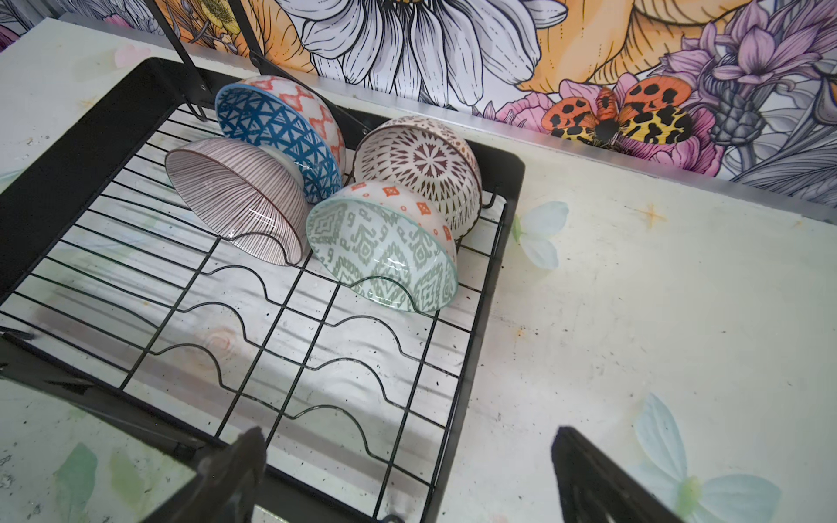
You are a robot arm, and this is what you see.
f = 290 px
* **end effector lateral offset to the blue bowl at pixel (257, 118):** left by 12.6 centimetres
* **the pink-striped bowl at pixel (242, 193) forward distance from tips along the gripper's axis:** 21.8 centimetres
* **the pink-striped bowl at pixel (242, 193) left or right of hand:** left
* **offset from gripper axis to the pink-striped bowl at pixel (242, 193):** left by 15.3 centimetres, up by 3.0 centimetres
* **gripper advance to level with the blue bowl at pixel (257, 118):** 21.7 centimetres
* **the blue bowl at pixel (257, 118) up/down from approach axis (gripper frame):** up by 8.8 centimetres
